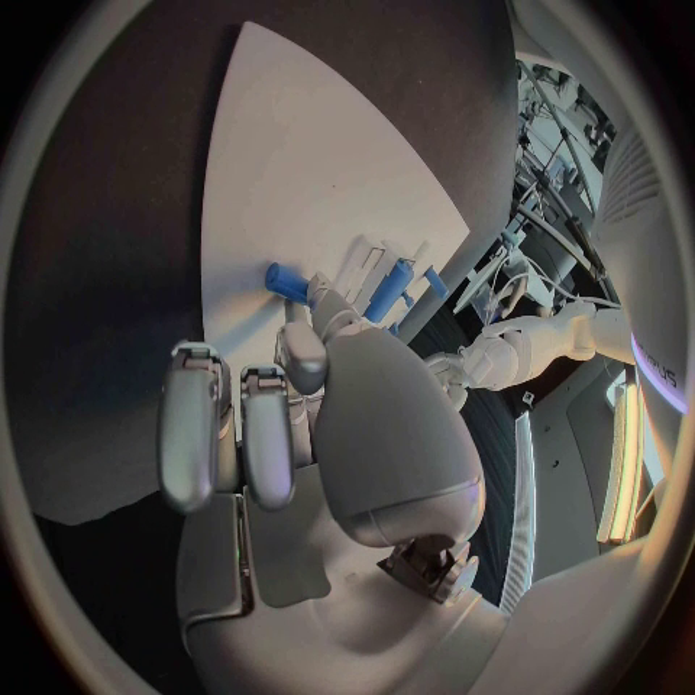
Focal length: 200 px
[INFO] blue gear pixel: Can't see any blue gear.
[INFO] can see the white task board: Yep.
